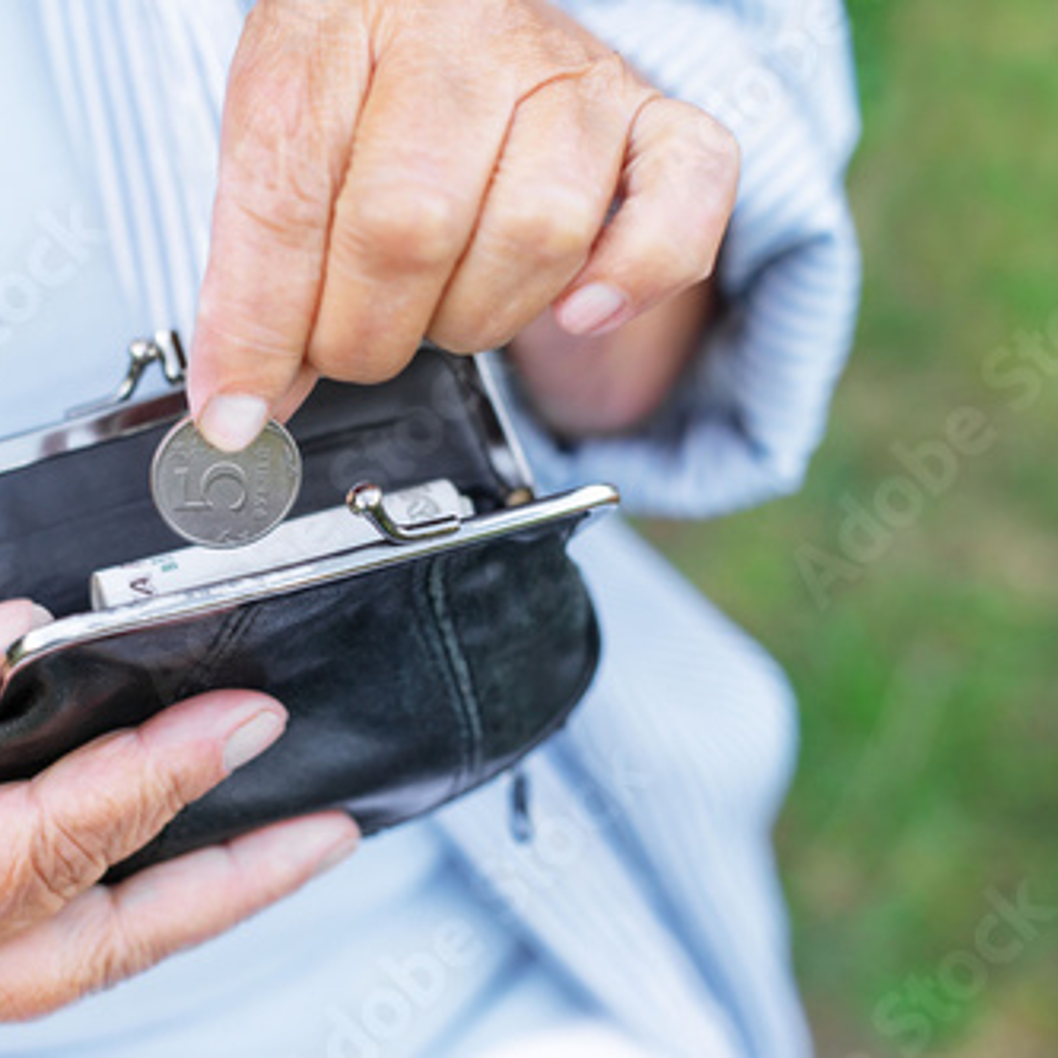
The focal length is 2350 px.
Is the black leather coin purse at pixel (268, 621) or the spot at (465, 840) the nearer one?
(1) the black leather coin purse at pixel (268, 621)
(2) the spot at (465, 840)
1
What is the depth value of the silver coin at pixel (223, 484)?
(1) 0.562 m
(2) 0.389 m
2
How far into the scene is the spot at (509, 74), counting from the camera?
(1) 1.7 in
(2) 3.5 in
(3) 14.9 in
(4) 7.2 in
3
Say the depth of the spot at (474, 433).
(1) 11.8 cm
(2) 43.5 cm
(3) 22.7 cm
2
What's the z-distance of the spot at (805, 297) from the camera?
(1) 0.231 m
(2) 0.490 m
2
